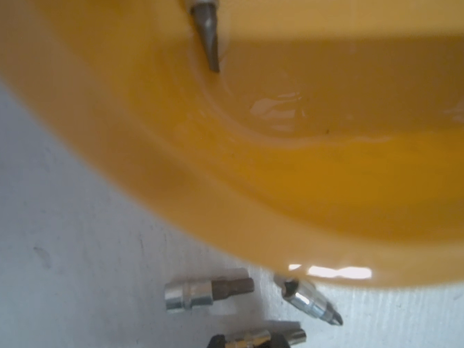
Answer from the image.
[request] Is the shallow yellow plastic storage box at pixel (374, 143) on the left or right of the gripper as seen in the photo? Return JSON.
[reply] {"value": "right"}
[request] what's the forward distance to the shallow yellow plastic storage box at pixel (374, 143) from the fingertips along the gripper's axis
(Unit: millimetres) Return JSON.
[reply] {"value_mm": 21}
